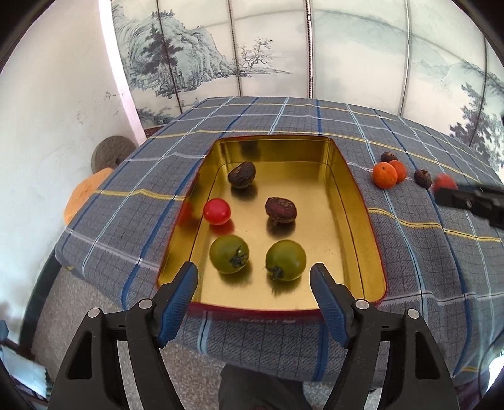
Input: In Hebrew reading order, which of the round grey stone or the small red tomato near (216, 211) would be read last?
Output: the round grey stone
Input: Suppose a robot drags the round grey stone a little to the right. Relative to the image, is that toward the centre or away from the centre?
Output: toward the centre
